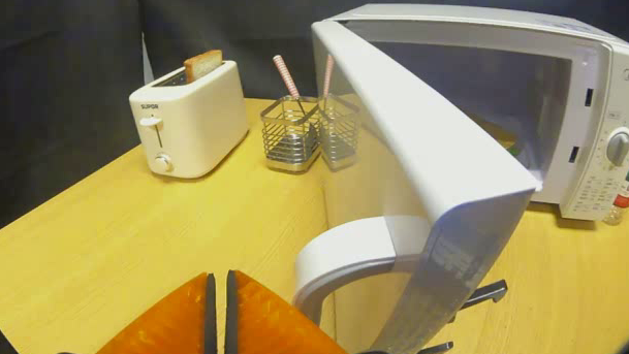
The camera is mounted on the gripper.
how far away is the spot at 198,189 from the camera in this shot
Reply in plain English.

That's 51 centimeters.

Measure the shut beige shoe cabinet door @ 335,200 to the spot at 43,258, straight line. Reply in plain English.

I can't see the shut beige shoe cabinet door here.

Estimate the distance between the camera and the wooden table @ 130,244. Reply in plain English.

40 centimeters.

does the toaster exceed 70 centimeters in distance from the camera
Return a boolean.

false

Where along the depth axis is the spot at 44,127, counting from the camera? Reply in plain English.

I'd estimate 66 centimeters.

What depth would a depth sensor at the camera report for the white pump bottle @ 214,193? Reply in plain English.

I can't spot any white pump bottle.

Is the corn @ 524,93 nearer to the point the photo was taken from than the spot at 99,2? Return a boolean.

I can't find the corn in this picture.

